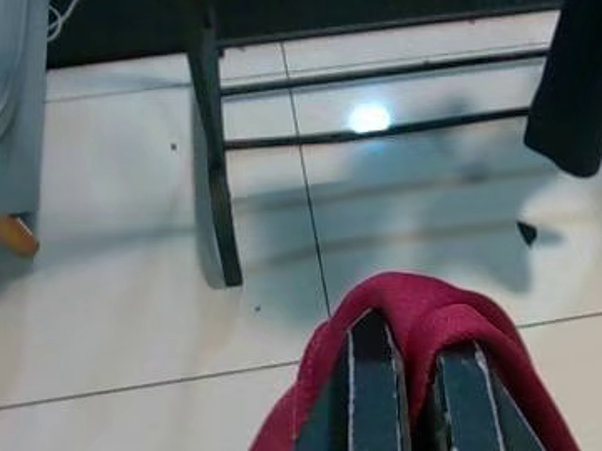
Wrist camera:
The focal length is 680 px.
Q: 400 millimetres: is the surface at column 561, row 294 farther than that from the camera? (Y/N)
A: Y
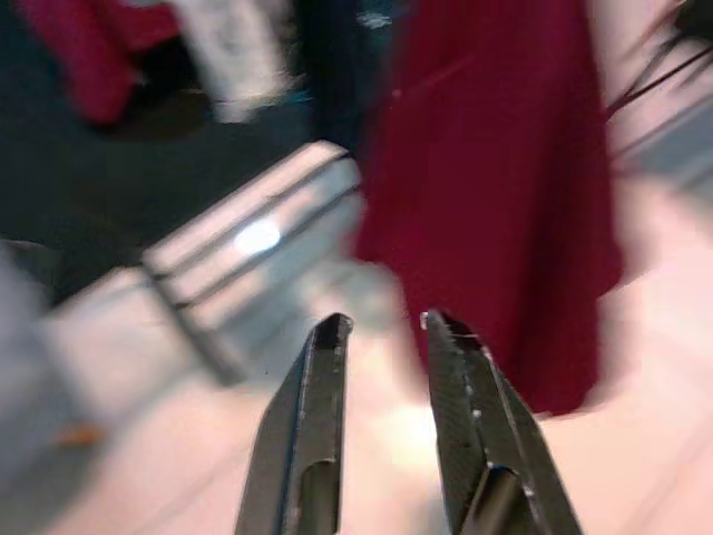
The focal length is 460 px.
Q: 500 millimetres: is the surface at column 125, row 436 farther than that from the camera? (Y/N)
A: Y
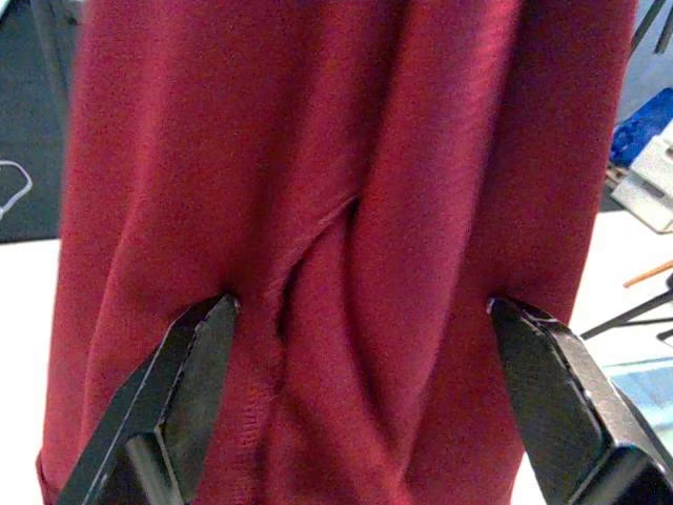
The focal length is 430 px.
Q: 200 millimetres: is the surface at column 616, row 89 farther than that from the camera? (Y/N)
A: N
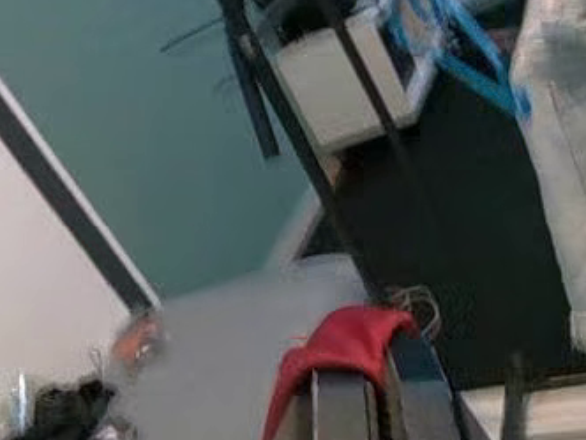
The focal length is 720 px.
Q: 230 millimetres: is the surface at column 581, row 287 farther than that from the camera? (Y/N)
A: Y
